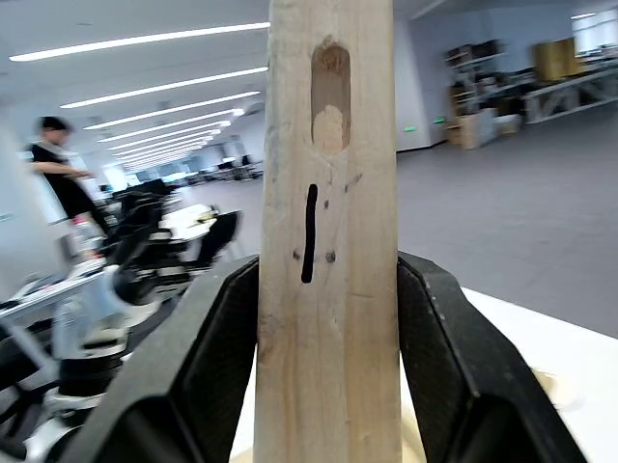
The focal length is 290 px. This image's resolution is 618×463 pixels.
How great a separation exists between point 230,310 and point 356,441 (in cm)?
4.9

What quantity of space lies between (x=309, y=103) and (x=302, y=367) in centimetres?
7.5

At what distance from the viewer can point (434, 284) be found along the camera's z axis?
2.68 inches

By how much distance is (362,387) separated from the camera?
0.079m

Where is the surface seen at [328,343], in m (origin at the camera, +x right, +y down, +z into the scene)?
(0.002, 0.027, 0.079)

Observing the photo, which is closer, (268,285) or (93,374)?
(268,285)

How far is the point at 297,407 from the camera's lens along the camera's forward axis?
0.258ft

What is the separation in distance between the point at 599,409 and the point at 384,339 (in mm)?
410

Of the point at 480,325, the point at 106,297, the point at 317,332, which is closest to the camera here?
the point at 480,325

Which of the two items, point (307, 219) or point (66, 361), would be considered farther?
point (66, 361)

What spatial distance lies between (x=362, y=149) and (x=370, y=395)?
2.68 inches

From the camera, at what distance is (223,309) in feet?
0.216

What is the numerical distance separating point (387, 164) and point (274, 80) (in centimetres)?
4.2

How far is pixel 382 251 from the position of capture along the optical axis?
0.266 feet

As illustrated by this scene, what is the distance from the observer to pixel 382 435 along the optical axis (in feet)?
0.259

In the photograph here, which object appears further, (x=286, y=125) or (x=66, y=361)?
(x=66, y=361)

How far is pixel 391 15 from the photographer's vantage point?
0.091 m

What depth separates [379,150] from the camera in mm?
83

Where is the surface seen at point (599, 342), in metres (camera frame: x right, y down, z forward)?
(0.378, 0.132, 0.392)

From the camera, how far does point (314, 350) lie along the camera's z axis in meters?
0.079

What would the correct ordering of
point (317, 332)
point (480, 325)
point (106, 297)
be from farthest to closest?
point (106, 297) > point (317, 332) > point (480, 325)

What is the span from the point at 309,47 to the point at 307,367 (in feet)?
0.303

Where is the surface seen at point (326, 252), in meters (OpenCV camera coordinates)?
(0.002, 0.002, 0.081)
